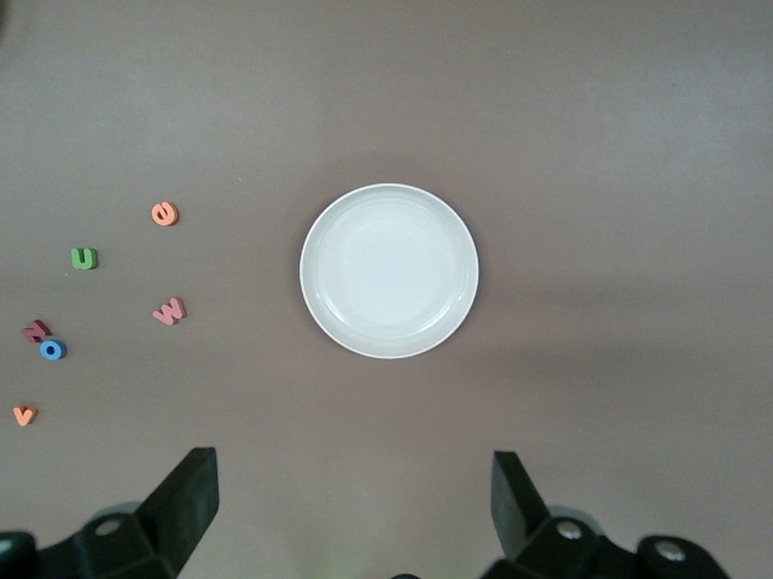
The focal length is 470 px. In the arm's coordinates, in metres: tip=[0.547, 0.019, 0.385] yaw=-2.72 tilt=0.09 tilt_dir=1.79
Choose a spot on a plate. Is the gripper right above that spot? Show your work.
Plate: at (388, 256)
Spot straight below the gripper: (382, 275)
Offset right in the picture ≈ 0.007 m
Offset up in the picture ≈ 0.022 m
Picture right, in the arm's axes = (cos(yaw), sin(yaw)) = (cos(-2.72), sin(-2.72)) = (-0.912, -0.409)
Picture up, in the arm's axes = (-sin(yaw), cos(yaw)) = (0.409, -0.912)
Move = offset right × picture right + offset up × picture up = 0.007 × (-0.912, -0.409) + 0.022 × (0.409, -0.912) = (0.003, -0.023) m
New position = tip + move = (0.547, 0.019) + (0.003, -0.023) = (0.550, -0.004) m
Distance to move = √(0.003² + (-0.023)²) = 0.023 m
Lined up (within 0.02 m)? 0.023 ≥ 0.02, so no
